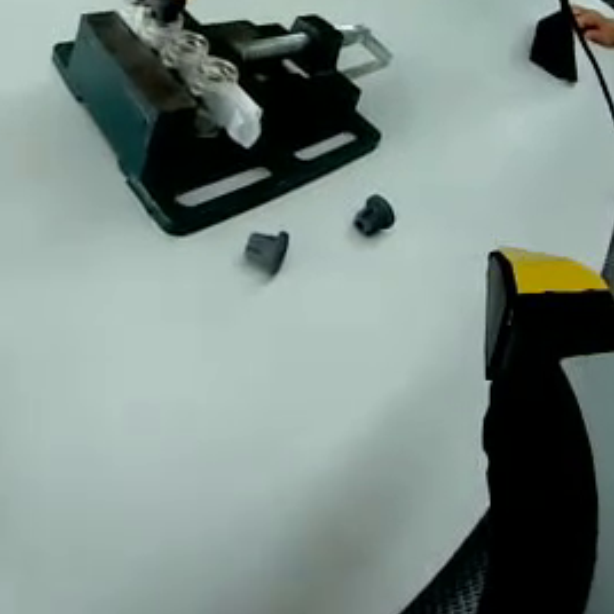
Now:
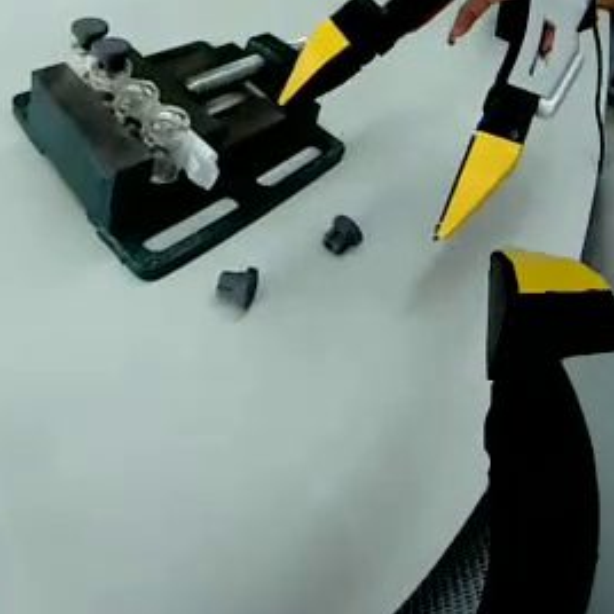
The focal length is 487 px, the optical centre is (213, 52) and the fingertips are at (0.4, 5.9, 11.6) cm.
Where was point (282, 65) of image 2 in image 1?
[327, 46]
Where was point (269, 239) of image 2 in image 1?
[301, 211]
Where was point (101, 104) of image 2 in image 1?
[148, 53]
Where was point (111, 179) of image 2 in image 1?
[152, 121]
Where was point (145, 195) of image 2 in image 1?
[183, 147]
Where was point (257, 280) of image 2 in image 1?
[287, 247]
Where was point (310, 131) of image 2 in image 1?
[348, 116]
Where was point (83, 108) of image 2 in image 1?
[130, 53]
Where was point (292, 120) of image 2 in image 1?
[331, 102]
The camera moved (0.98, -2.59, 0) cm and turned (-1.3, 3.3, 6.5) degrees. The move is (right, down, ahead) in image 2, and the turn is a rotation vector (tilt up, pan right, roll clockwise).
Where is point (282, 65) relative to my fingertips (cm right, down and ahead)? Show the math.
In image 1: (327, 46)
Lens distortion: small
Without the rotation = (327, 46) rotated by (1.3, -3.3, -6.5) degrees = (296, 24)
Parallax in y = 24 - 65 = -41 px
Pixels from centre = 24 - 52 = -28 px
Depth = (focal length * move down - pixels from centre * move ahead) / parallax = (487 * (-2.59) - (-28) * 0) / (-41) = (-1261.33 - 0) / (-41) = -1261.33 / (-41) = 30.8 cm
Right of the camera = (x - centre x) * depth / focal length = (282 - 213) * 30.8 / 487 = 4.4 cm
Down from the camera = (y - centre y) * depth / focal length = (65 - 52) * 30.8 / 487 = 0.8 cm
From the fingertips = (right, down, depth) - fingertips = (4.4, 0.8, 30.8) - (0.4, 5.9, 11.6) = (4.0, -5.1, 19.2) cm
Between the fingers? no
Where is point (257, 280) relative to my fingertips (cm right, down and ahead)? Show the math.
In image 1: (287, 247)
Lens distortion: too large to triangulate
Depth by eye ~ 19.4 cm
Right of the camera ~ 1.9 cm
Down from the camera ~ 9.9 cm
From the fingertips = (right, down, depth) - fingertips = (1.9, 9.9, 19.4) - (0.4, 5.9, 11.6) = (1.5, 4.0, 7.8) cm
Between the fingers? no
